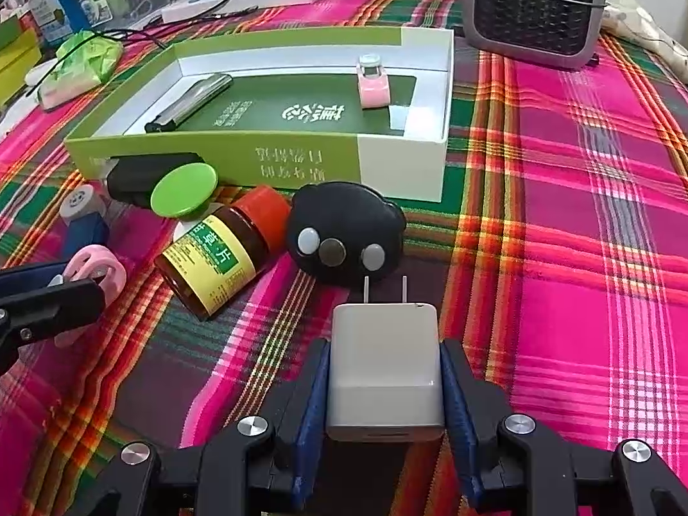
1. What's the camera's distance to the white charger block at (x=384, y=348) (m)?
Depth: 0.111 meters.
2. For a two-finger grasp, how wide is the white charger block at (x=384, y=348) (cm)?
Around 3.1 centimeters, I'd say.
